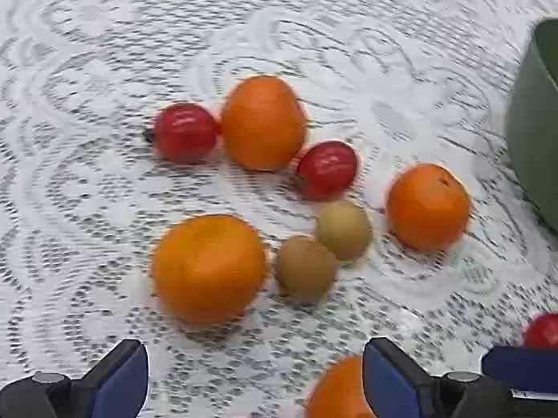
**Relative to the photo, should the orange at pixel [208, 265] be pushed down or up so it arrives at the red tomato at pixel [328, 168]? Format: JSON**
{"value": "up"}

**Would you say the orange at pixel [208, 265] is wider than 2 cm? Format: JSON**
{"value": true}

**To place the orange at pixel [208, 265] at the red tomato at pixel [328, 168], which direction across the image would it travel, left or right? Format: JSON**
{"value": "right"}

